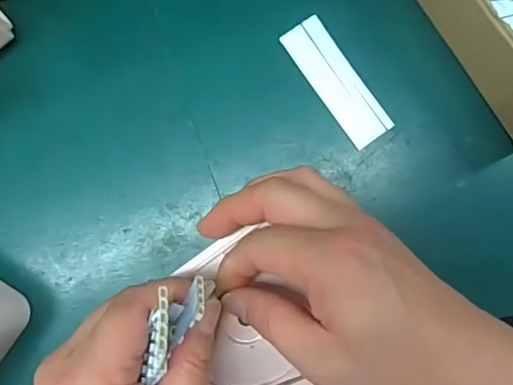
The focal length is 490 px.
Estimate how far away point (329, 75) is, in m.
0.32
